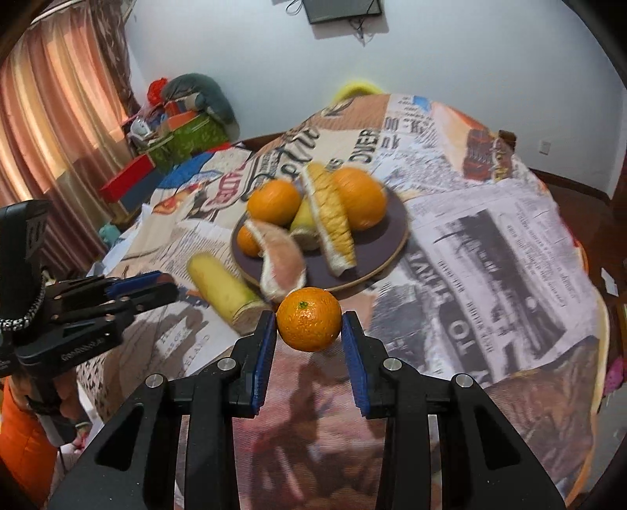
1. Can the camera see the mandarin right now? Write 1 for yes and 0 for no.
1
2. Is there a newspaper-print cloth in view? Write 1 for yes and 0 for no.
1
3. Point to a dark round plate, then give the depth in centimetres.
(x=392, y=232), 22 cm
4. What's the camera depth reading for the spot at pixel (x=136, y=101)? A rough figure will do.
135 cm.
